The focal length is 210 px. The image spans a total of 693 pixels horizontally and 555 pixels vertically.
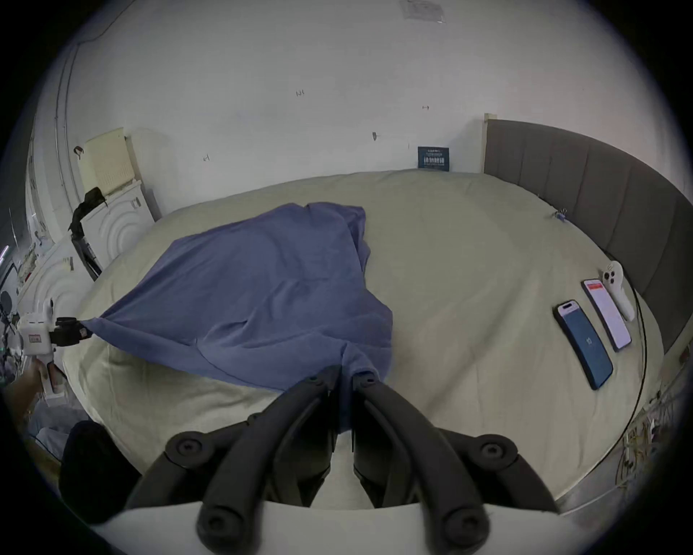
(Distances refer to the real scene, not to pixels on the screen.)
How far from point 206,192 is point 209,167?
0.558 feet

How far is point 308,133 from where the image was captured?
33.33 inches

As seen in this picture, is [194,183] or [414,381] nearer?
[414,381]

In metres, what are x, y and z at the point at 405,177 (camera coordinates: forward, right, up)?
(0.742, 0.235, 0.405)

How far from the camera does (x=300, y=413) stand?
0.06 m

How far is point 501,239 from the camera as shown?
1.087 ft

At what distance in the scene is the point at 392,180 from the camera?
2.353ft

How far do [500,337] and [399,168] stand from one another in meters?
0.99

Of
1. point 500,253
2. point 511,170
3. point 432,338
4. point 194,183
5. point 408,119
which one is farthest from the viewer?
point 194,183

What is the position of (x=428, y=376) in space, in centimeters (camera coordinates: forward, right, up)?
(18.1, 8.2, -9.9)

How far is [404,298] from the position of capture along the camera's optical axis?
0.26 meters

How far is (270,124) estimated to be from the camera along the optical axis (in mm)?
806

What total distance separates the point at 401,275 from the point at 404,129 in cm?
91.5

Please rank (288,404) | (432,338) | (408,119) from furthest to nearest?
(408,119)
(432,338)
(288,404)

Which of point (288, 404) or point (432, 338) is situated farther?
point (432, 338)

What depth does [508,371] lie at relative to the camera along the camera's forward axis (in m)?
0.16

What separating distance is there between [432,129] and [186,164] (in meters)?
1.44

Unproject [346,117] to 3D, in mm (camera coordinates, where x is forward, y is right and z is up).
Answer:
(794, -3, 775)

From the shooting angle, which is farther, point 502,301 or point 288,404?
point 502,301

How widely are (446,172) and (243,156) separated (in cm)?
105.4

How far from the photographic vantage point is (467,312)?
0.23 meters

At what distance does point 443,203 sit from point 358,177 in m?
0.44

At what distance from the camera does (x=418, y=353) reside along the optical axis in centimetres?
20.3
